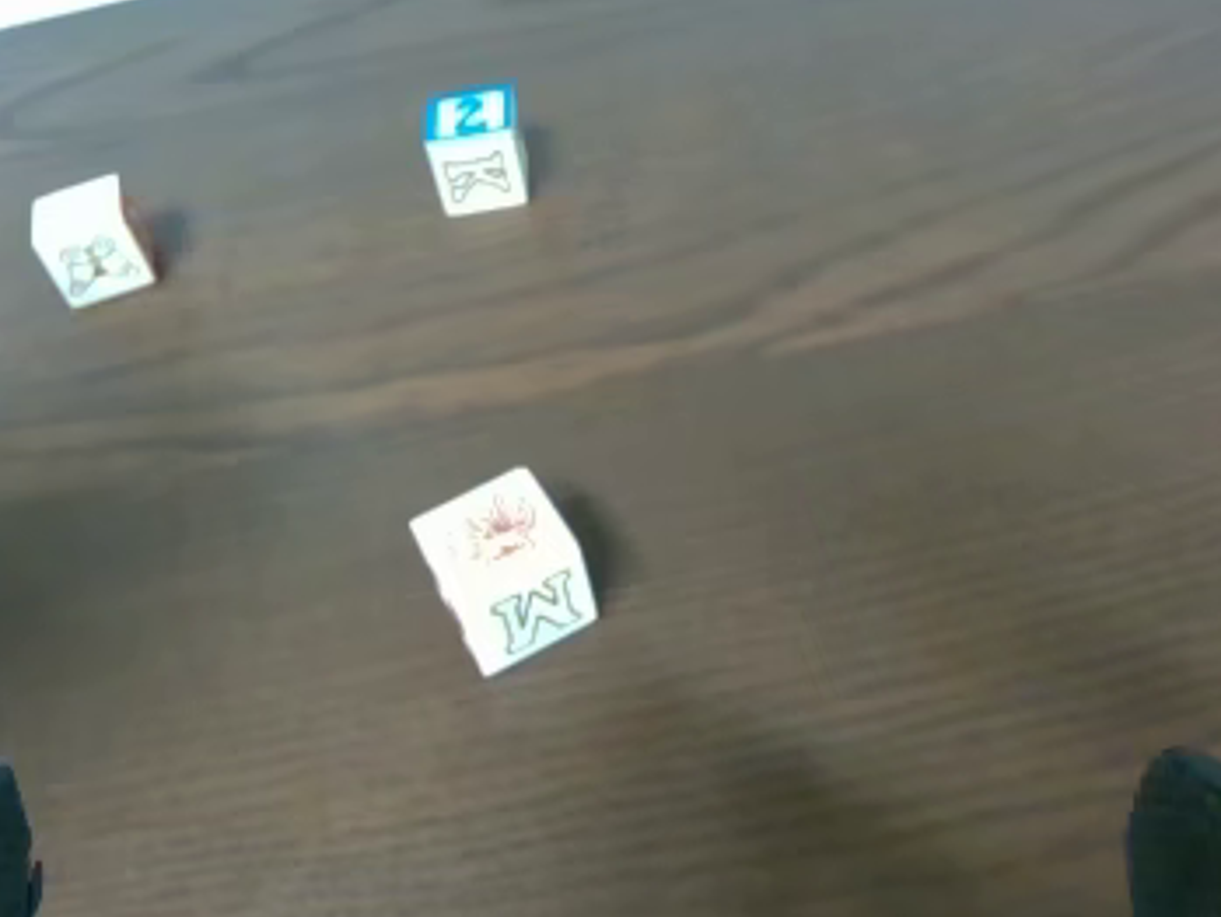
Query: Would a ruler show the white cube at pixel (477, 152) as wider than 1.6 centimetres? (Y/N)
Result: Y
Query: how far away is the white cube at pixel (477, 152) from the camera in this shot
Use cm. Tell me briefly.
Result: Approximately 37.2 centimetres.
